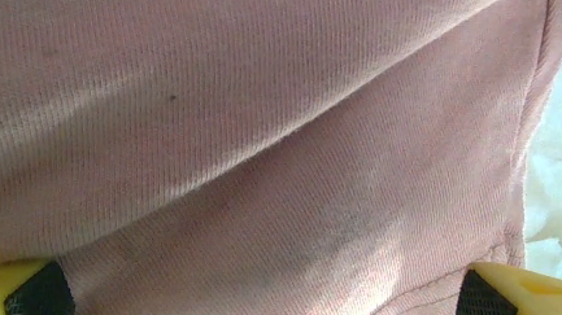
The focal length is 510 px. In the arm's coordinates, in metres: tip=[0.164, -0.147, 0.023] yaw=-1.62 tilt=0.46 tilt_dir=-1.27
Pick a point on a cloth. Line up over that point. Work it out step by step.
Cloth: pixel (236, 106)
Where the gripper would land: (229, 246)
Error right in the picture ≈ -0.001 m
Error up in the picture ≈ 0.032 m
Picture right, in the arm's axes = (cos(yaw), sin(yaw)) = (cos(-1.62), sin(-1.62)) = (-0.049, -0.999)
Picture up, in the arm's axes = (-sin(yaw), cos(yaw)) = (0.999, -0.049)
Move = error right * picture right + error up * picture up = -0.001 * (-0.049, -0.999) + 0.032 * (0.999, -0.049) = (0.032, -0.001) m
Goal = tip + move = (0.164, -0.147) + (0.032, -0.001) = (0.196, -0.148) m
Length of the move = sqrt(0.032^2 + (-0.001)^2) = 0.032 m
Lined up before moving (within 0.02 m)? 0.032 >= 0.02, so no
